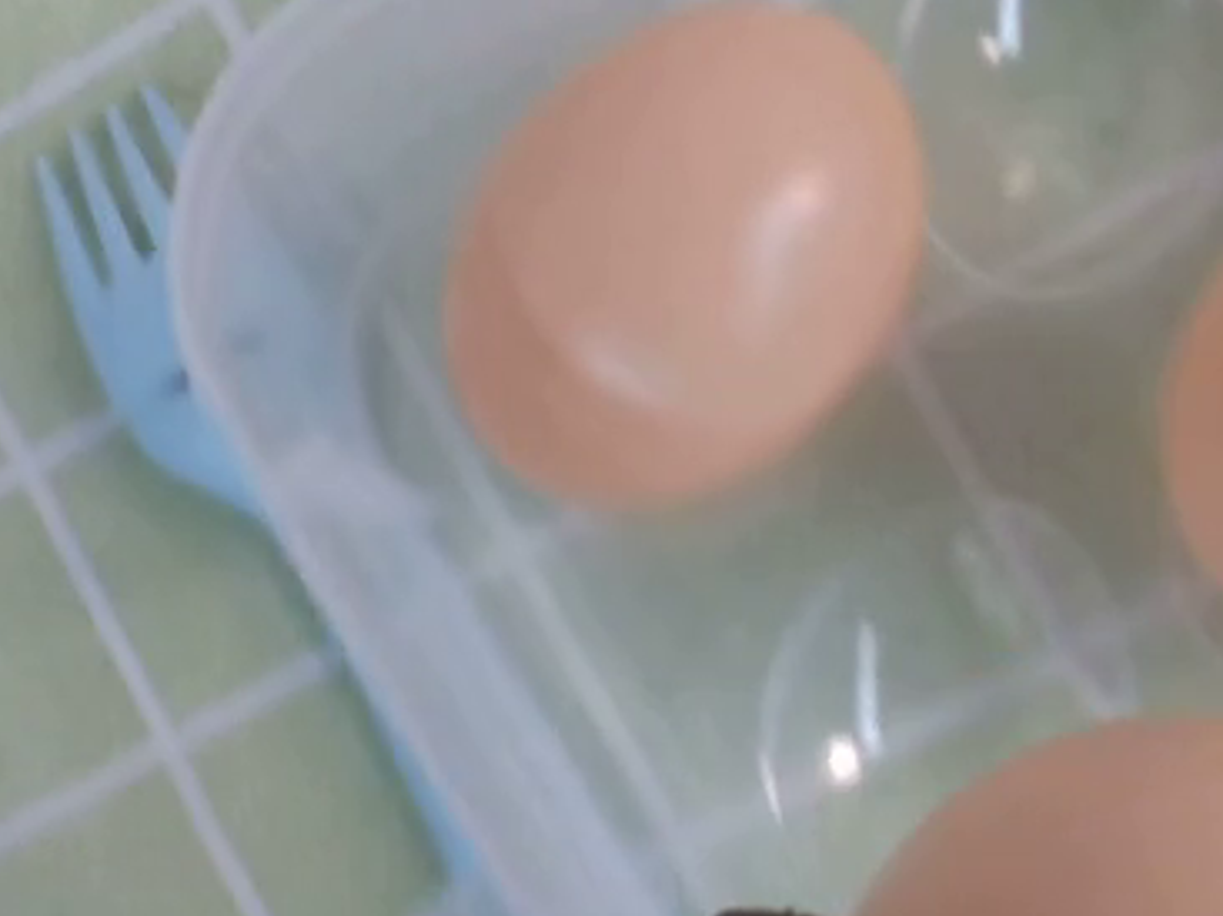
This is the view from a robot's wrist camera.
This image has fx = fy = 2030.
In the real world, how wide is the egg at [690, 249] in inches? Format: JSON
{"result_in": 2.2}
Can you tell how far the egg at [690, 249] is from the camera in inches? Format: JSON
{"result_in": 7.8}
